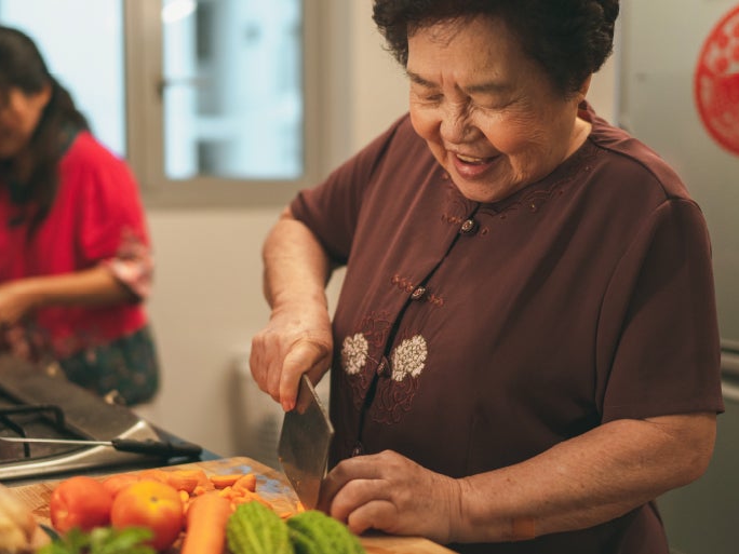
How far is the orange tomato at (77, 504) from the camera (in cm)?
94.7
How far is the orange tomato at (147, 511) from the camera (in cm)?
92.2
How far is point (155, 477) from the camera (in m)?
1.11
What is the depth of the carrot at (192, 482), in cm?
111.0
